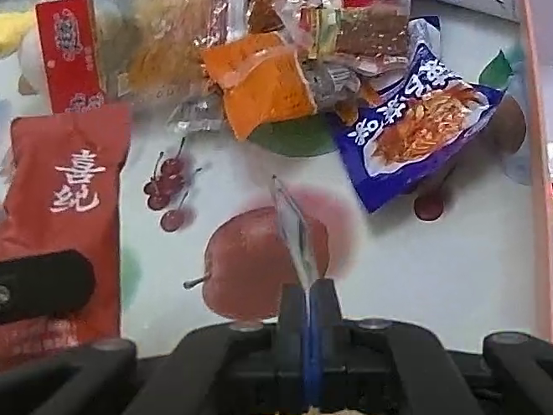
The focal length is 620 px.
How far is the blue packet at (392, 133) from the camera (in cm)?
40.8
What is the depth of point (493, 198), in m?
0.368
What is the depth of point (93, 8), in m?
0.470
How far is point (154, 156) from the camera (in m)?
0.477
